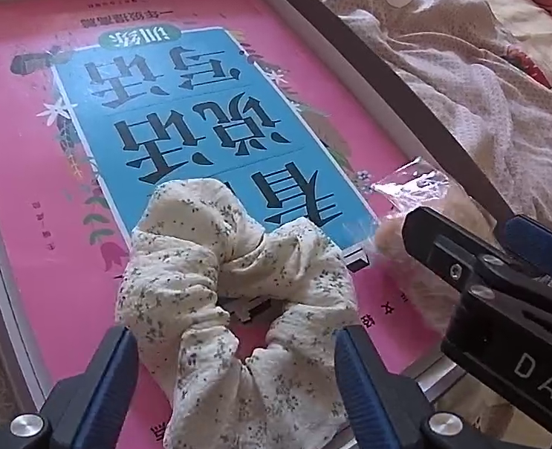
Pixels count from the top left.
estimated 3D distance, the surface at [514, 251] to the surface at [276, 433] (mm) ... 146
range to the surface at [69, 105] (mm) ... 200
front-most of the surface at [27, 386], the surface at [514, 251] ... surface at [27, 386]
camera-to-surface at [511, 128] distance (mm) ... 297
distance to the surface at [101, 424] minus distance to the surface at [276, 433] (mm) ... -47
